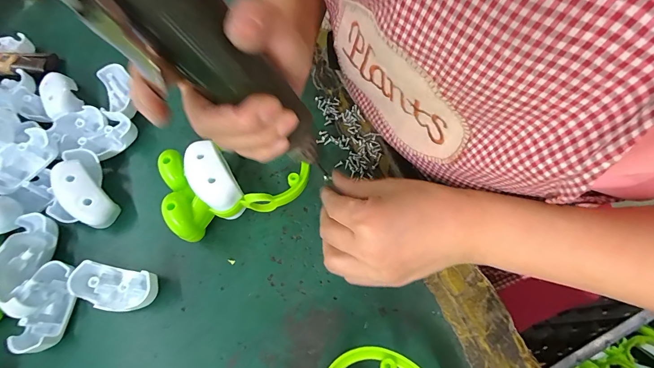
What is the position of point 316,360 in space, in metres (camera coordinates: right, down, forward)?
(-0.008, 0.136, 0.256)

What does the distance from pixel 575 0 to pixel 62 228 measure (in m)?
0.39

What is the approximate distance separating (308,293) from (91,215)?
0.20m

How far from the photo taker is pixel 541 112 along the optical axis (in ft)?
0.48

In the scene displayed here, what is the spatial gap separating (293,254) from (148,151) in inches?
7.43

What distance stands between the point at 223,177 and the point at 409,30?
0.595 feet

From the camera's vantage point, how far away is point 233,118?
7.01 inches

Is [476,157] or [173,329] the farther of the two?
[173,329]

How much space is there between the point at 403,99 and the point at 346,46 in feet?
0.21

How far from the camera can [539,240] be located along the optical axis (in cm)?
20.0

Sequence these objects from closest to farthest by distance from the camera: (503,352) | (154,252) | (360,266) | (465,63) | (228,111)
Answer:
(465,63) → (228,111) → (360,266) → (503,352) → (154,252)

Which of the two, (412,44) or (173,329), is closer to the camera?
(412,44)

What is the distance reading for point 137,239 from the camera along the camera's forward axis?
0.30m

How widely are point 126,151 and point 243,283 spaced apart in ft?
0.61

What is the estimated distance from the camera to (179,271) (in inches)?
11.38

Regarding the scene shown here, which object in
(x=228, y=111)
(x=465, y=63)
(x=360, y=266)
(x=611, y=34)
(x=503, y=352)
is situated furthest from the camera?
(x=503, y=352)

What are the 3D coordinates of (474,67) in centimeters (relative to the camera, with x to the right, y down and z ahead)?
(6.6, -5.2, 14.7)

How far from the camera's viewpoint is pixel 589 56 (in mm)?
117

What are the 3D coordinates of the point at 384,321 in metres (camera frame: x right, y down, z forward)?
(0.046, 0.110, 0.265)

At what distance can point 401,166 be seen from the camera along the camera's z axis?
1.018 ft

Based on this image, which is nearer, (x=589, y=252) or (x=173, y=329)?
(x=589, y=252)

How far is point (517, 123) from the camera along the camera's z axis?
0.525 feet

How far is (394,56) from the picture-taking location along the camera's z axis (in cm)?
18.7
